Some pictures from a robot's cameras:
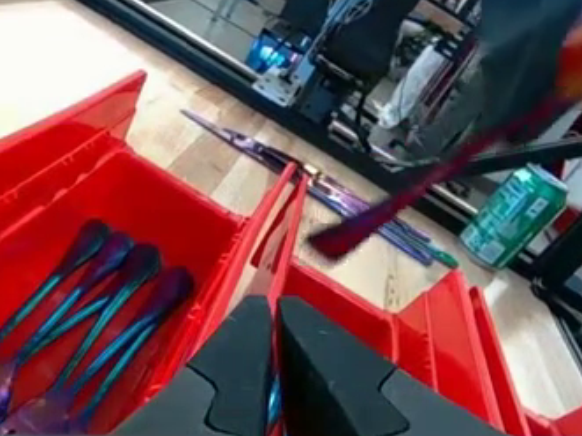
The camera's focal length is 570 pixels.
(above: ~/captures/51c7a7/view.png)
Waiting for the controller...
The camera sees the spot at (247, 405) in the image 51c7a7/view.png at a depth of 6.4 centimetres.
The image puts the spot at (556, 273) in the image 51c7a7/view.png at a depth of 78.7 centimetres.
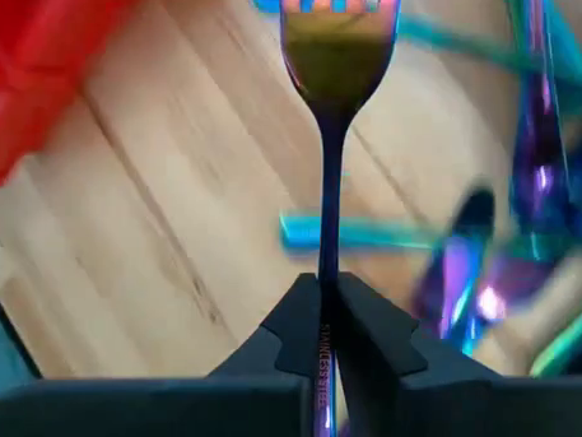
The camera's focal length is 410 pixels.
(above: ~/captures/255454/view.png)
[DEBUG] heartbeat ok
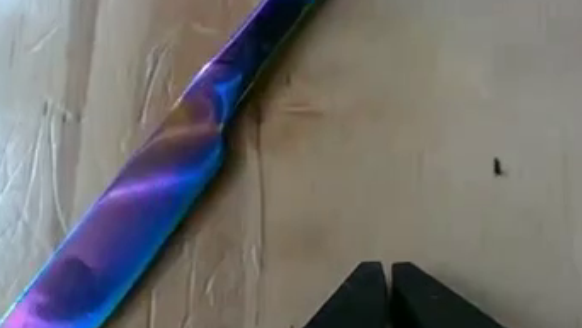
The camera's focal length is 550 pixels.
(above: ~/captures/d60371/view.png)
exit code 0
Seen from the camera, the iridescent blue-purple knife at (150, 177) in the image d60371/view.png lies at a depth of 11.4 centimetres.
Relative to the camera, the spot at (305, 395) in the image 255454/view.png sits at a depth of 3.5 centimetres.
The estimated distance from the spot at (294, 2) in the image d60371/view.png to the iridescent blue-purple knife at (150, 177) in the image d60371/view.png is 4.8 centimetres.
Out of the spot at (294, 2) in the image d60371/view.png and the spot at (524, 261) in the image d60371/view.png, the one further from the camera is the spot at (294, 2) in the image d60371/view.png.
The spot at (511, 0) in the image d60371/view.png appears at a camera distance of 11.1 centimetres.
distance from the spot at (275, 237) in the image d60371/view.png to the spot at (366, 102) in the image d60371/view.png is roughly 3.3 centimetres
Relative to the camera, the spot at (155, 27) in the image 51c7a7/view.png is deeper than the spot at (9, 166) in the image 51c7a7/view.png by 55.9 centimetres.
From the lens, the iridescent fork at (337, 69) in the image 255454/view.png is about 9.0 centimetres away.
